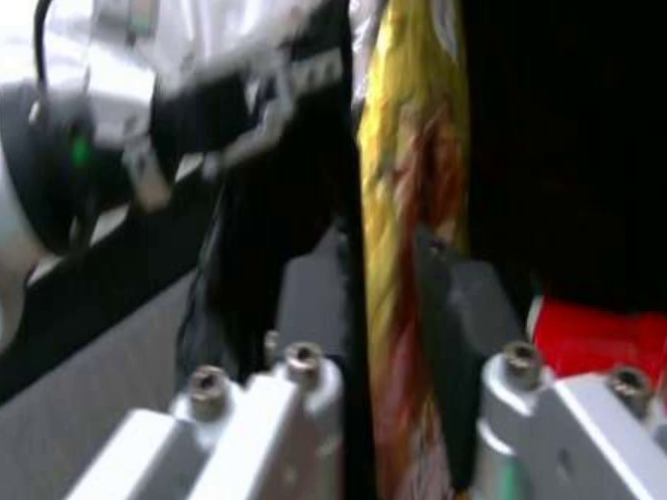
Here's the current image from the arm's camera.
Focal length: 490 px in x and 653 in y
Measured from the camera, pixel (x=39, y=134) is 9.1 inches away.
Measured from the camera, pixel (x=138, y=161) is 9.7 inches away.
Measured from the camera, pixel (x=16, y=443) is 26.5 inches away.
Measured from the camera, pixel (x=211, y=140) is 9.6 inches away.
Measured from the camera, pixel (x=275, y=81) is 9.8 inches away.
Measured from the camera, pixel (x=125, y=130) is 9.5 inches away.
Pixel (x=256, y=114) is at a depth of 9.8 inches.
